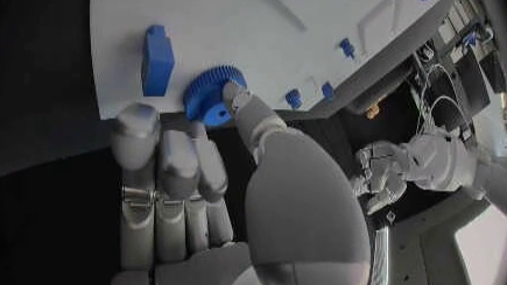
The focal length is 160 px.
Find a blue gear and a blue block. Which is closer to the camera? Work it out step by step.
Blue gear: pixel (203, 99), depth: about 12.4 cm
Blue block: pixel (157, 61), depth: about 6.1 cm
Compare the depths: 6.1 < 12.4
Closer: blue block
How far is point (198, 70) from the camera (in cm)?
11.4
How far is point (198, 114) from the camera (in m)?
0.133
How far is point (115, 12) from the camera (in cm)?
5.0
